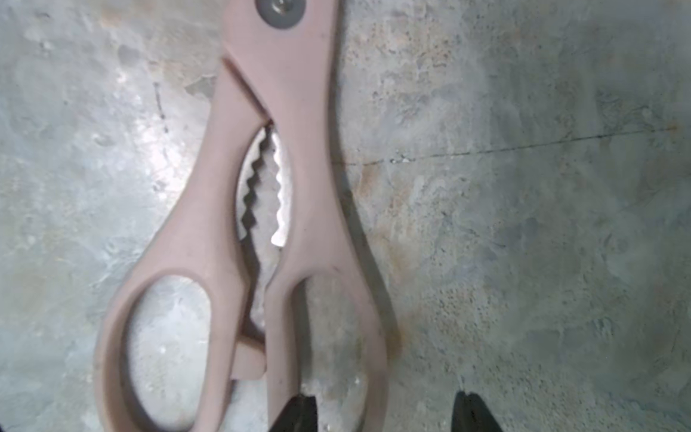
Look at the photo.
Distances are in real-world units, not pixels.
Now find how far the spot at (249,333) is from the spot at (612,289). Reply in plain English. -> They're about 11 centimeters apart.
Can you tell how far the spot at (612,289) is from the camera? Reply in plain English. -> 12 centimeters or so.
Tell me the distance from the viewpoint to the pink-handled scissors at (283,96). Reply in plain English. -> Maybe 10 centimeters.
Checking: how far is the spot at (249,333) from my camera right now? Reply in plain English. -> Close to 11 centimeters.
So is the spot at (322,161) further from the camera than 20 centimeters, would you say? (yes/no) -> No
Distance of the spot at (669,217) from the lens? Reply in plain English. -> 11 centimeters from the camera.
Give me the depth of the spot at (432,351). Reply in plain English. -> That's 12 centimeters.
